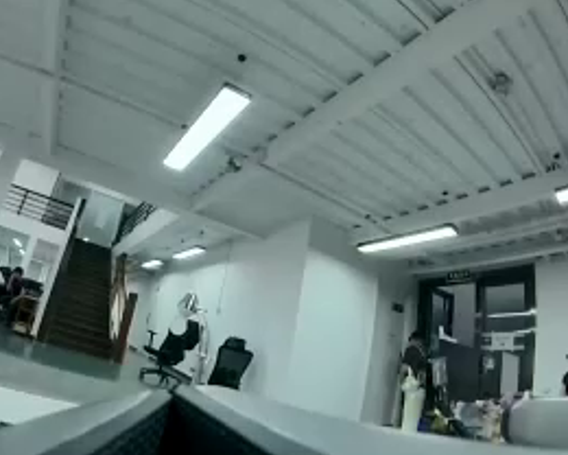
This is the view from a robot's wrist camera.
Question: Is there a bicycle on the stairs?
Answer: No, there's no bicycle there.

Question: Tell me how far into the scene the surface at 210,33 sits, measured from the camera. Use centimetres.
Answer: 204 centimeters.

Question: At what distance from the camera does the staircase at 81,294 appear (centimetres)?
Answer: 456 centimeters.

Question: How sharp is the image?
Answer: Somewhat blurry and grainy

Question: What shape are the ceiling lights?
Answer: Rectangular

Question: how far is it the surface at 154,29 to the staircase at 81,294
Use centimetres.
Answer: 432 centimeters.

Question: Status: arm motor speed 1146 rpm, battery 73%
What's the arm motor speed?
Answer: The arm motor speed is 1146 rpm.

